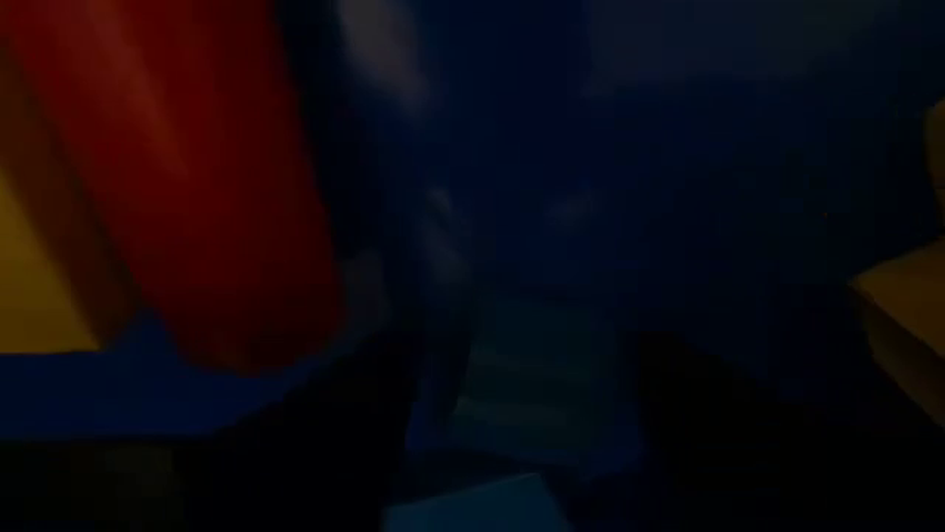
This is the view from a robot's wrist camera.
[INFO] lateral move to align with the red cylinder located at (158,73) (metres; positive means right): -0.048
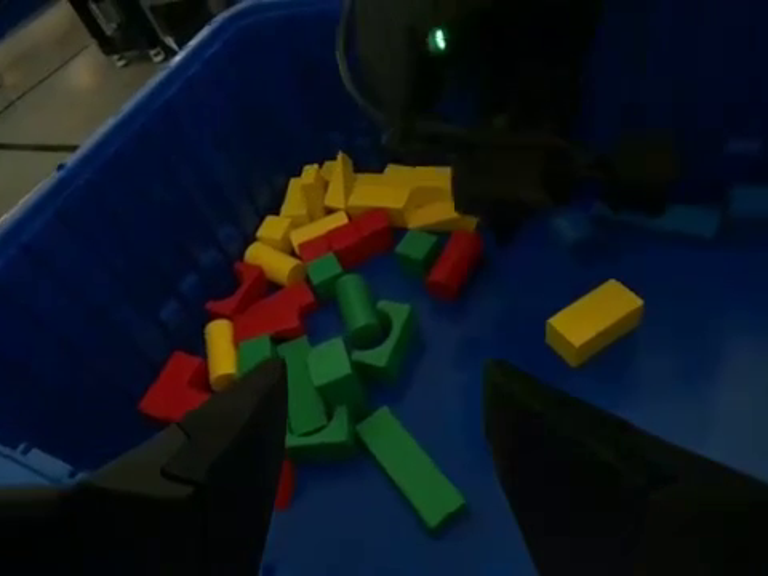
[INFO] lateral move to align with the blue block located at (752,199) (metres; positive means right): +0.302
